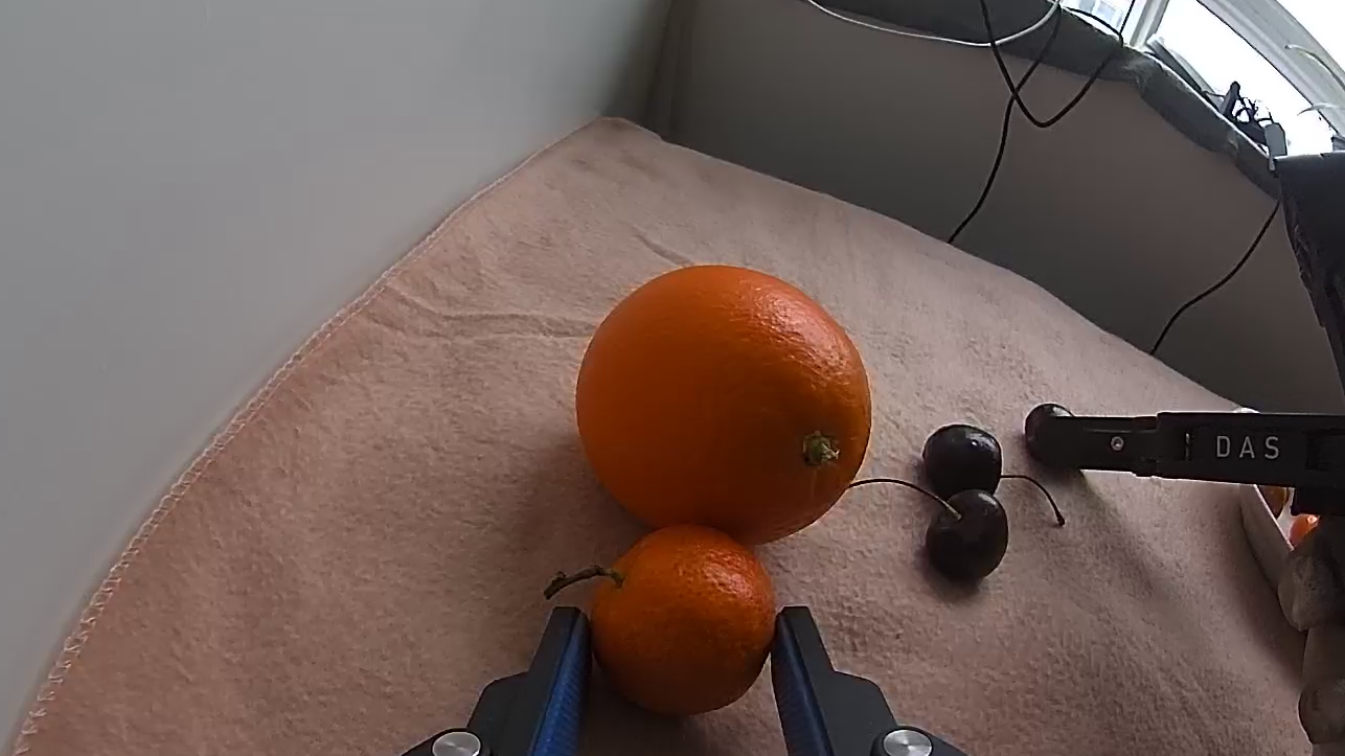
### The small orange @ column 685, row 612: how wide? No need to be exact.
32 millimetres

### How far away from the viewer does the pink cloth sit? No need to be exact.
114 millimetres

